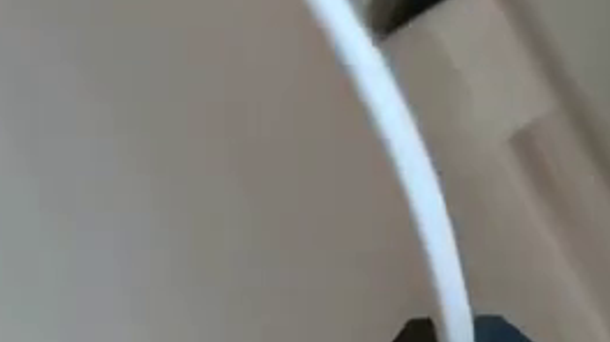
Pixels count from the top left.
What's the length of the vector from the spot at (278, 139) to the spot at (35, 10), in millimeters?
Around 54mm.
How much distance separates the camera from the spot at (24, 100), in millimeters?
Around 148mm.
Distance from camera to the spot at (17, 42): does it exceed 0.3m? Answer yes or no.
No.
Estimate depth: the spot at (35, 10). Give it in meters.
Around 0.141m.
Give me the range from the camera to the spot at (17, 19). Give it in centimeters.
Around 14.3cm.
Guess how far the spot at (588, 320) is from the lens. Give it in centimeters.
Around 30.4cm.
